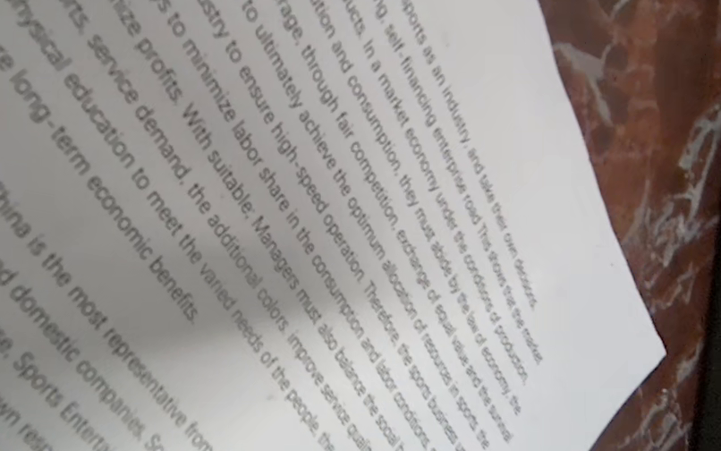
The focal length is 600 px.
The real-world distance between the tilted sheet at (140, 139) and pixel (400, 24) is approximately 5.9 centimetres.
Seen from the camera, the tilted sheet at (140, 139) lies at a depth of 9.5 centimetres.
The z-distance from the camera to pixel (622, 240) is 18.8 centimetres.
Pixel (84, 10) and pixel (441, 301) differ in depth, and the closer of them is pixel (84, 10).
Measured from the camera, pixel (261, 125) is 10.9 centimetres away.
